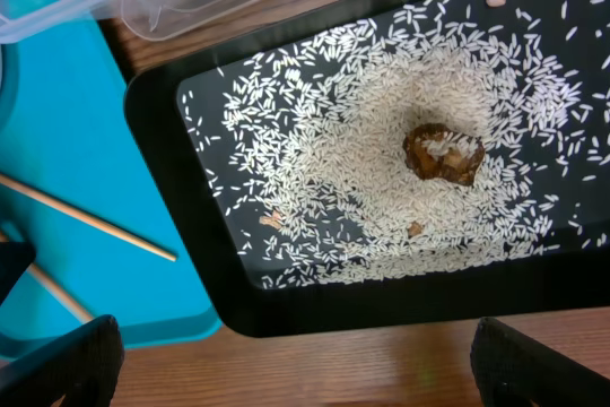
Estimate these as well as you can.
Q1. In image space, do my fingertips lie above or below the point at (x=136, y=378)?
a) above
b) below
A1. a) above

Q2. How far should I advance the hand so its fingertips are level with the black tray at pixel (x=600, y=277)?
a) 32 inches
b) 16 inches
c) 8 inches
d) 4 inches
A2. d) 4 inches

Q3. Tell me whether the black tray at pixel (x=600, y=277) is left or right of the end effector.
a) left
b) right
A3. b) right

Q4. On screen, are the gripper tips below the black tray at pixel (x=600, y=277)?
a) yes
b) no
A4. a) yes

